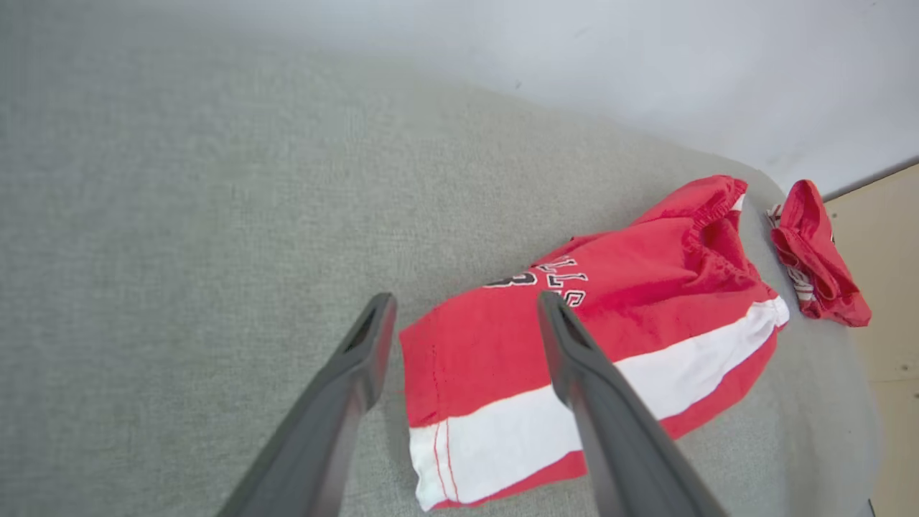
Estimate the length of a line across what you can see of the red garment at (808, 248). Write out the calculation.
Real size ≈ 16.5 cm
Edge pixels: (787, 199), (841, 322)
Size in pixels = √((841 - 787)² + (322 - 199)²) = 134 px
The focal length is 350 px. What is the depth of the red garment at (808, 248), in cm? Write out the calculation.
Distance = focal length · real size / size in pixels = 350 · 16.5 / 134 = 43.1 cm
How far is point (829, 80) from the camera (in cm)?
58.0
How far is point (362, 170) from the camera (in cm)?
21.6
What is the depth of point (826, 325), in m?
0.407
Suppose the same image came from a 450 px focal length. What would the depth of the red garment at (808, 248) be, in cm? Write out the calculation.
Distance = focal length · real size / size in pixels = 450 · 16.5 / 134 = 55.4 cm
